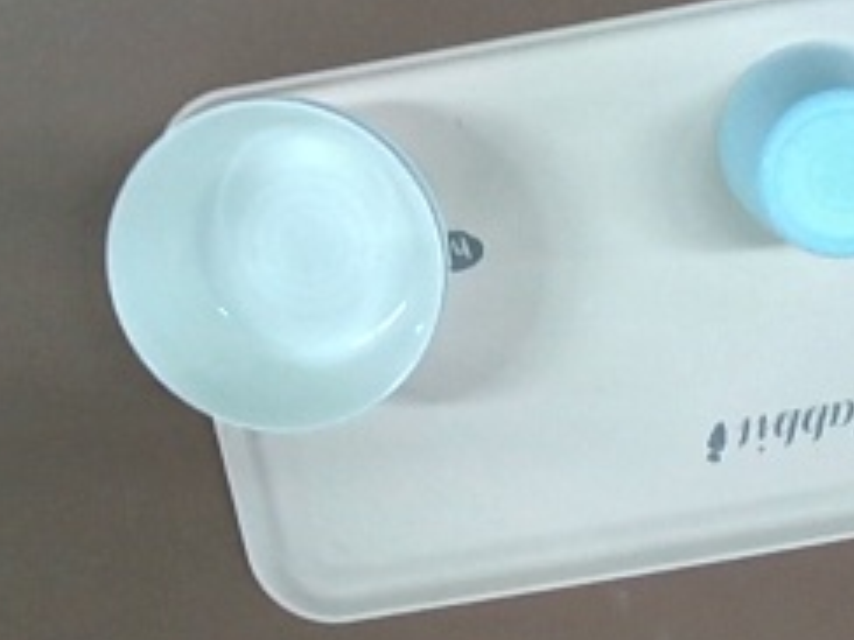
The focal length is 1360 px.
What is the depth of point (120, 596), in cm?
56.0
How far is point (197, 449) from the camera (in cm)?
54.9
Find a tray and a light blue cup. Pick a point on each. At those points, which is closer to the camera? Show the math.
Tray: pixel (659, 386), depth: about 54.1 cm
Light blue cup: pixel (820, 152), depth: about 41.7 cm
Depths: 41.7 < 54.1
Closer to the camera: light blue cup
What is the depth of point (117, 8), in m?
0.518
